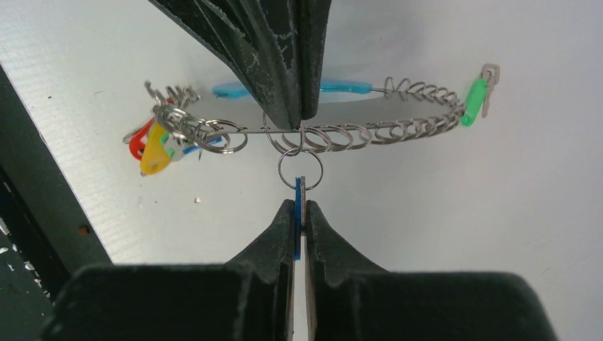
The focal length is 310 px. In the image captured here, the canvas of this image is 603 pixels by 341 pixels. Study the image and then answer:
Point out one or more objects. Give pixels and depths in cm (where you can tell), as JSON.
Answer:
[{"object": "blue key", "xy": [297, 217], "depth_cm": 12.0}, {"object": "keyring wire", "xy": [370, 127]}]

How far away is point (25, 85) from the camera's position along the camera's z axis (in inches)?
7.17

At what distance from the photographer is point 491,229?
0.349 metres

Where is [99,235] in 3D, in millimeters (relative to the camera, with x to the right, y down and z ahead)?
(-142, 45, 210)

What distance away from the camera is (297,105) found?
0.098 meters

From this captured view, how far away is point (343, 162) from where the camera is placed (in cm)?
26.6

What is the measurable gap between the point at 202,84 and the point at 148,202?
0.093 m

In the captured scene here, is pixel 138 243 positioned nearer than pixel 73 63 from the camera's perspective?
No

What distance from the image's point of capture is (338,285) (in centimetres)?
3.8

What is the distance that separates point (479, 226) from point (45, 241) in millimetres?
400

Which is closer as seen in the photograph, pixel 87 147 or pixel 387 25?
pixel 87 147

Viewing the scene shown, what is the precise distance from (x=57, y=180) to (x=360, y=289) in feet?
0.813

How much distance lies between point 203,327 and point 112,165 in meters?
0.214

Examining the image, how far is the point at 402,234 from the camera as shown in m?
0.305

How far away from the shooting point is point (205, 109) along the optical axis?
0.694ft

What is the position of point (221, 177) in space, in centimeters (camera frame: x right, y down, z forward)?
(-6.3, 0.5, 23.3)

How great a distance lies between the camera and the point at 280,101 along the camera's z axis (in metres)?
0.096

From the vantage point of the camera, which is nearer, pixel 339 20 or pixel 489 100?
pixel 339 20
